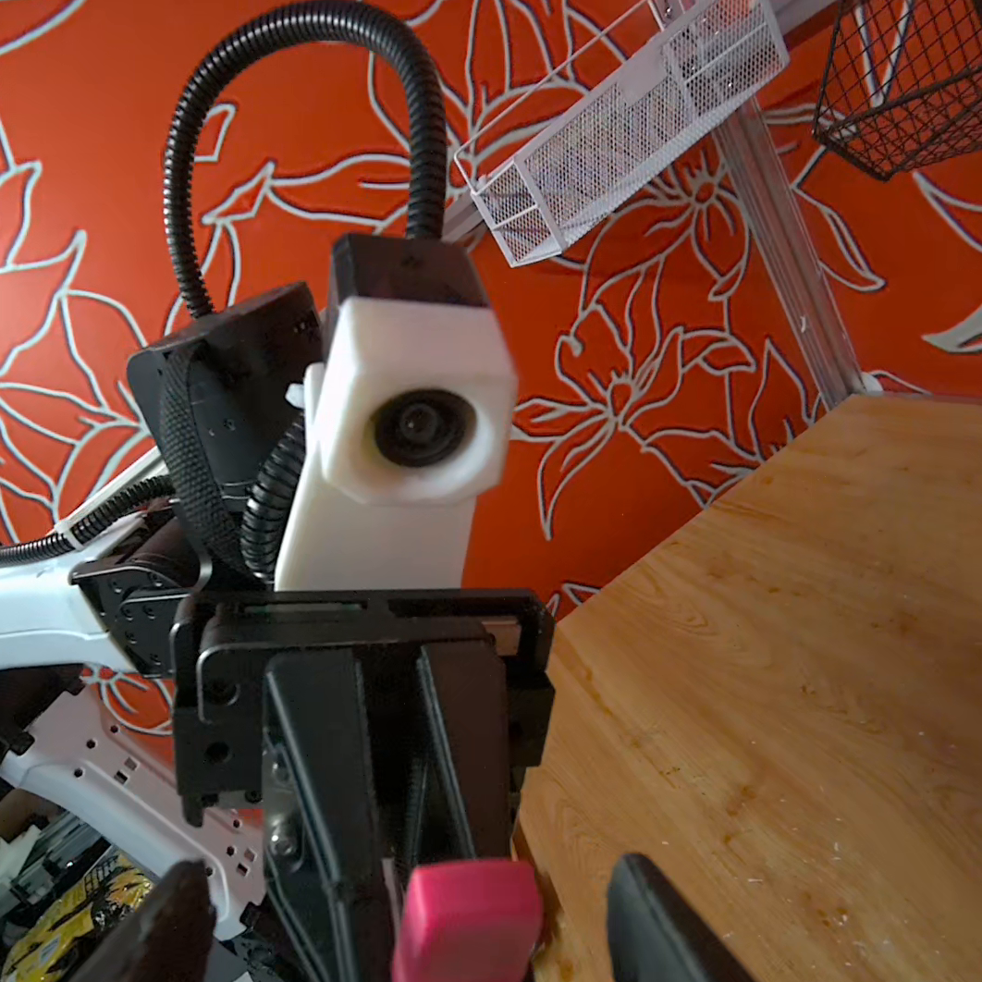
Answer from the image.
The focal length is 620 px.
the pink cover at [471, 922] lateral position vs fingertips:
right 0.3 in
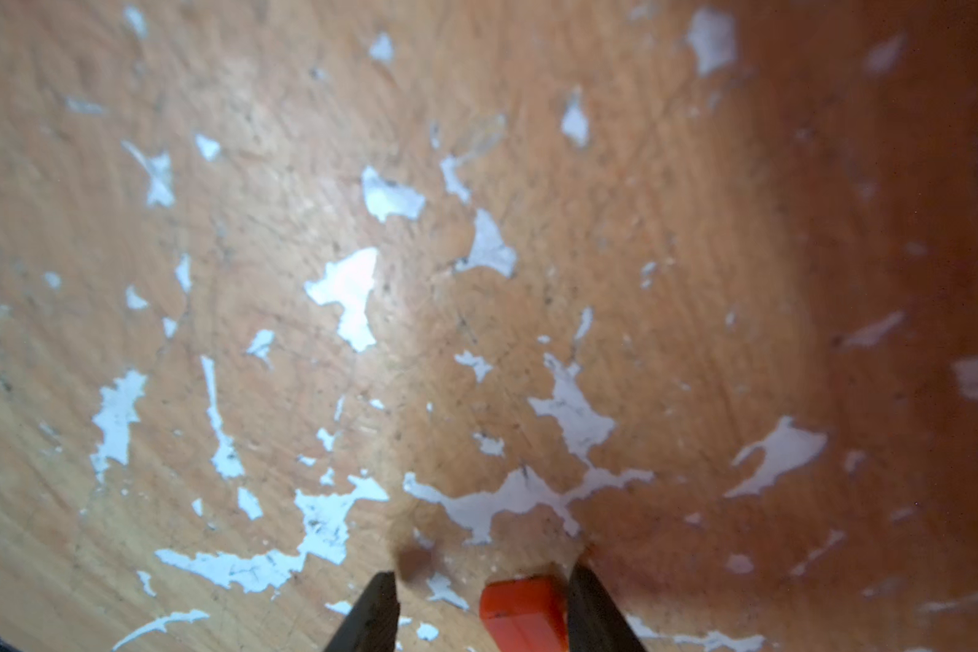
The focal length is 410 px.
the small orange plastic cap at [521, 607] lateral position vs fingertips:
right 0.3 in
